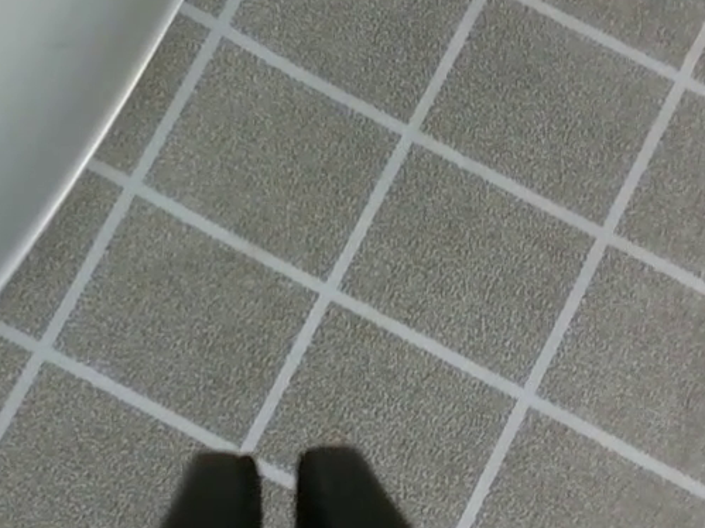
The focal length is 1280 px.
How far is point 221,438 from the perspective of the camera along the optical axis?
0.910 ft

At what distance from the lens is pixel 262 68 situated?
288mm

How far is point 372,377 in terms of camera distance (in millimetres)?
284

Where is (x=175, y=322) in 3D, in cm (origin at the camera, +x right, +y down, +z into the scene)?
(-3.9, 1.3, 27.8)

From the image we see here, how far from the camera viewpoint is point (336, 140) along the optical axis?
28.9 cm

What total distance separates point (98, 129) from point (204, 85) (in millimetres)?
34

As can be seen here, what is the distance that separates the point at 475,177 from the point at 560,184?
1.9cm

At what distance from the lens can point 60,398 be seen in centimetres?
27.2

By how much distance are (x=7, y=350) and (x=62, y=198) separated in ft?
0.124

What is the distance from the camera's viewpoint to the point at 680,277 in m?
0.299

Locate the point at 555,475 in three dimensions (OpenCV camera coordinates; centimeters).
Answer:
(4.4, 4.6, 28.9)

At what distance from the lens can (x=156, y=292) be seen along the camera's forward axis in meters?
0.278

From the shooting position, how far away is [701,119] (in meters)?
0.304

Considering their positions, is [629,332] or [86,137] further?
[629,332]

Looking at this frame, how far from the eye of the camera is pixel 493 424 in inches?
11.34

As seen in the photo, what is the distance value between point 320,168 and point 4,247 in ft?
0.239

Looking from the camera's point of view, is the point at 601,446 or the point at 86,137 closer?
the point at 86,137

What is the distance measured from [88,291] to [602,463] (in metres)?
0.119

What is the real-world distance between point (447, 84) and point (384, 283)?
4.8 cm

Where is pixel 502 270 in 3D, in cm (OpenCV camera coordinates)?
(3.3, 0.1, 29.2)
